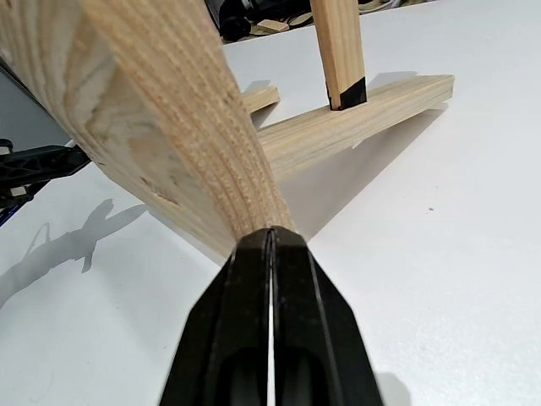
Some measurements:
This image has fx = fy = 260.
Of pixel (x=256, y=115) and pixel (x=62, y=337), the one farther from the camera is pixel (x=256, y=115).
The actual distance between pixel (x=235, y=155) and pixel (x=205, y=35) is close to 4 centimeters.
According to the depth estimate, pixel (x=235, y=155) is 9 centimeters from the camera.
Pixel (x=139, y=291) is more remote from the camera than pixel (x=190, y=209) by 13 centimeters.
